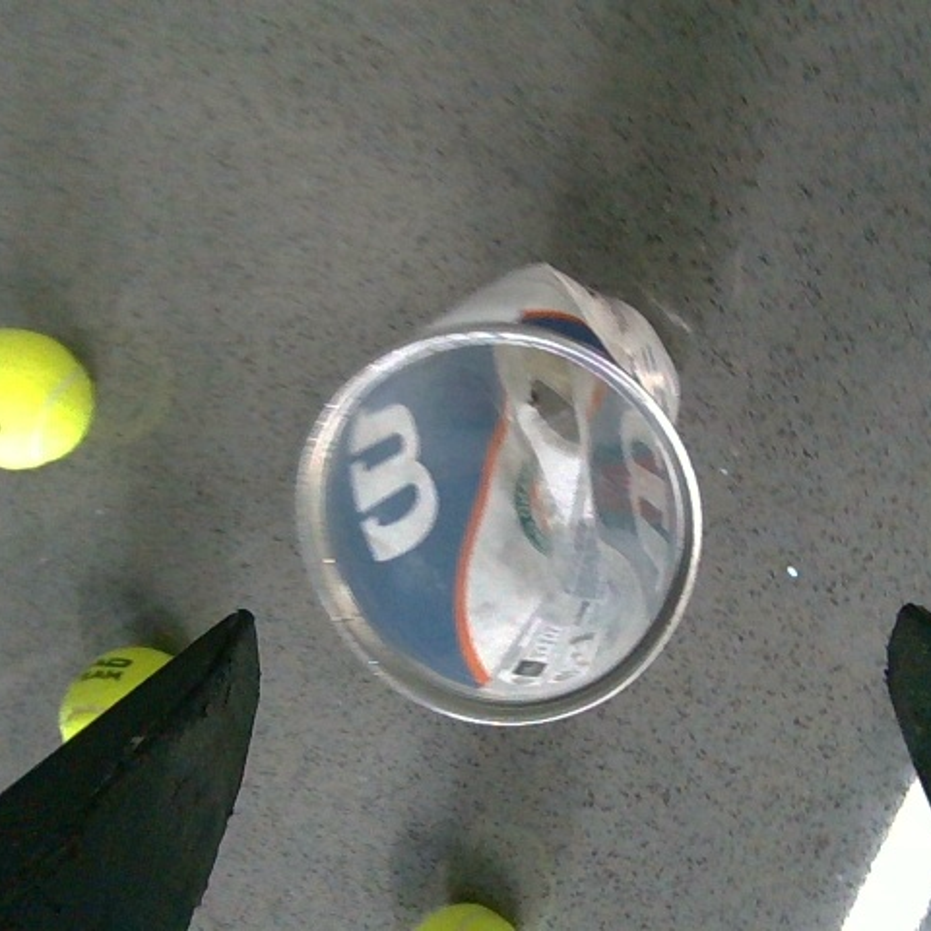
How far apart are the jaw tips and the yellow tennis ball @ (12,392)? Reply in plain English. Straight-line range from the fingertips to the yellow tennis ball @ (12,392): 369 mm.
